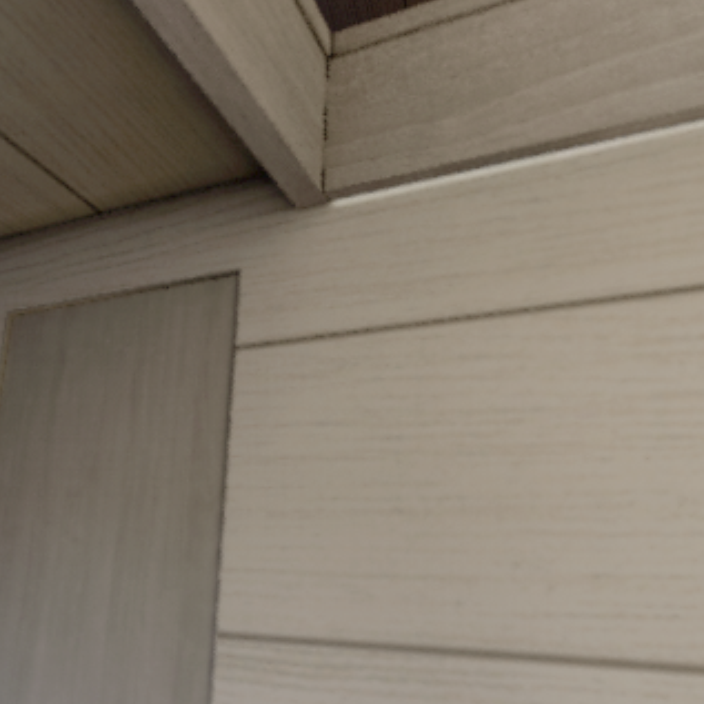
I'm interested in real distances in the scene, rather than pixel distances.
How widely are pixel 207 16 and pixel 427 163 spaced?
7.5 inches

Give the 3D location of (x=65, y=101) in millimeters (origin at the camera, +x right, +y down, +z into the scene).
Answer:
(-214, -183, 526)

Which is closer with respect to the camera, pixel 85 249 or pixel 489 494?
pixel 489 494

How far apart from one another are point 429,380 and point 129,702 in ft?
1.07

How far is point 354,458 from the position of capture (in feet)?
1.64

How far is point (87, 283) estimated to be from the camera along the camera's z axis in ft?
2.12

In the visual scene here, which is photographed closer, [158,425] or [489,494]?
[489,494]

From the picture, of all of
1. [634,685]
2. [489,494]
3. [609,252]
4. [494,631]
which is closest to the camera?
[634,685]

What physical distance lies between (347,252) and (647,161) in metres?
0.21

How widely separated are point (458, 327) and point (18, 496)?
1.34 ft

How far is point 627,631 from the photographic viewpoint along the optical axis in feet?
1.34

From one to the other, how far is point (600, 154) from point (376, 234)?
0.52 ft

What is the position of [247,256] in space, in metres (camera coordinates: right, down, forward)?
(-0.09, -0.08, 0.59)

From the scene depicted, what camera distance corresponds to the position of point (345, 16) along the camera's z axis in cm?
176

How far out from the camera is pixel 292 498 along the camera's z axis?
0.50 m

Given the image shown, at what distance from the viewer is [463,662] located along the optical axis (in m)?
0.43

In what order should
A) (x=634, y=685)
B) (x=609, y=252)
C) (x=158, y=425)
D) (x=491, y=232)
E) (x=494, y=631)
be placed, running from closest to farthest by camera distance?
(x=634, y=685) → (x=494, y=631) → (x=609, y=252) → (x=491, y=232) → (x=158, y=425)

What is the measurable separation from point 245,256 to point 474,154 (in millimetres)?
193

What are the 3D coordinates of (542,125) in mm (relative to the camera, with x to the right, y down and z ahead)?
(125, -149, 521)

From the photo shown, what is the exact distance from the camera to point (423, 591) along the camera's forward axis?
45 centimetres

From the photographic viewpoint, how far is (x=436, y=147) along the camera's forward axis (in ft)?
1.79

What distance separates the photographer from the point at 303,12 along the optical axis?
57cm

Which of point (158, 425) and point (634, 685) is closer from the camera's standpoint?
point (634, 685)
